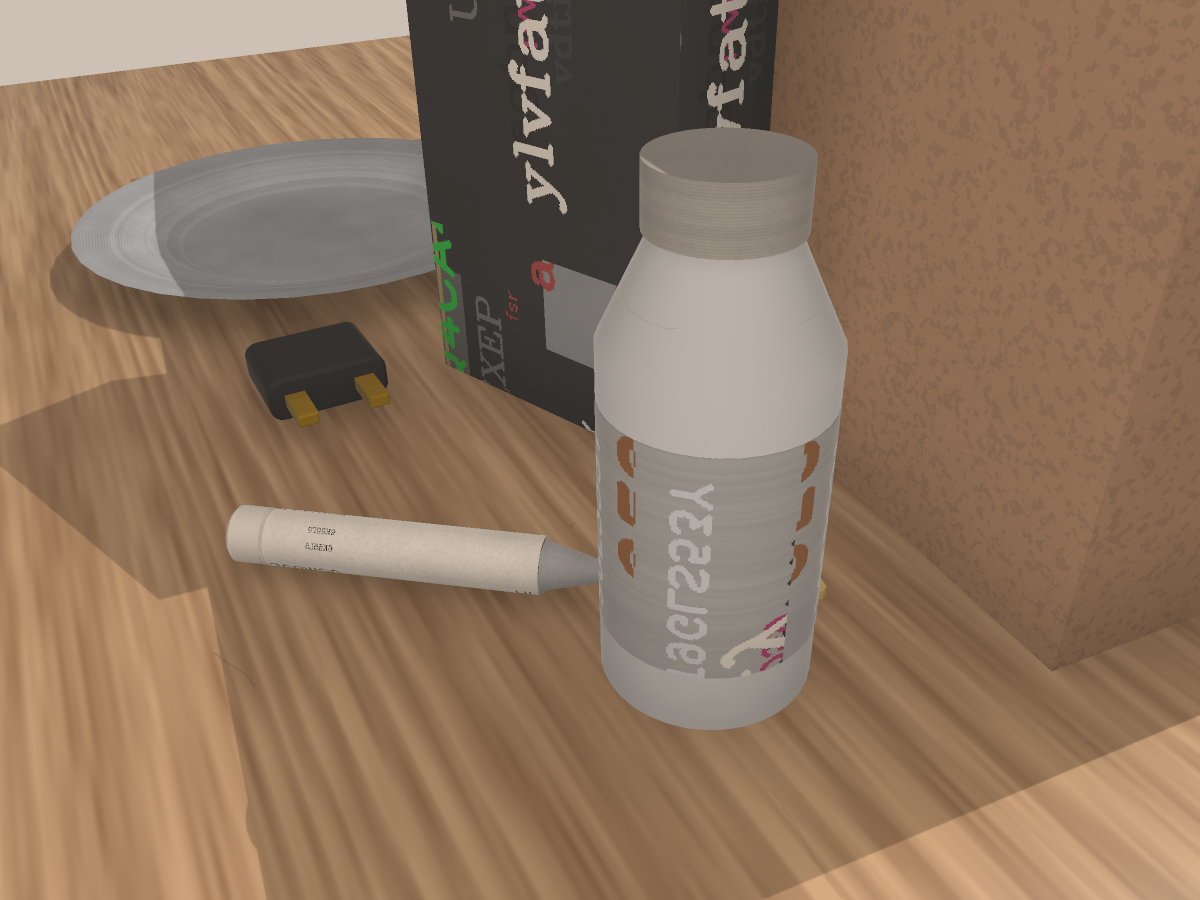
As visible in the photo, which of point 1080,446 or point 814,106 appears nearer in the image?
point 1080,446

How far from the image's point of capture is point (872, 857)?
0.197 metres

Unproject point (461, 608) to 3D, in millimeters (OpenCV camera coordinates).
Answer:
(-33, 38, 257)

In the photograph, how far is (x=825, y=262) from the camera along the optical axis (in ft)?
0.922

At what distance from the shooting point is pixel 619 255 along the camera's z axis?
0.927 ft

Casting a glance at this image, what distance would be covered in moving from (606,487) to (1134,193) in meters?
0.108

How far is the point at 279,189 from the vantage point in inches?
19.57

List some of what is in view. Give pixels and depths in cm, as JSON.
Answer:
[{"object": "marker", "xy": [406, 550], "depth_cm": 25.7}, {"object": "charger", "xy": [317, 372], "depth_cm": 32.9}]

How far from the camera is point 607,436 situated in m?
0.199

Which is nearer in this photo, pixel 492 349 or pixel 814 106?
pixel 814 106

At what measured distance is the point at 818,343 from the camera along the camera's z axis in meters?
0.185

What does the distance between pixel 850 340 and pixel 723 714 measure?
0.109 m

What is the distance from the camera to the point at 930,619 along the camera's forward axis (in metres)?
0.251

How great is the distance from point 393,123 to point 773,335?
1.559ft

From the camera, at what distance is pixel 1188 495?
223 mm

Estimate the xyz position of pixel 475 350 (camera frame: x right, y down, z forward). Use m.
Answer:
(-0.040, -0.032, 0.345)

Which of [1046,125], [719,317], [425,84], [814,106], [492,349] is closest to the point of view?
[719,317]

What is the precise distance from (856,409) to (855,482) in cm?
2.2
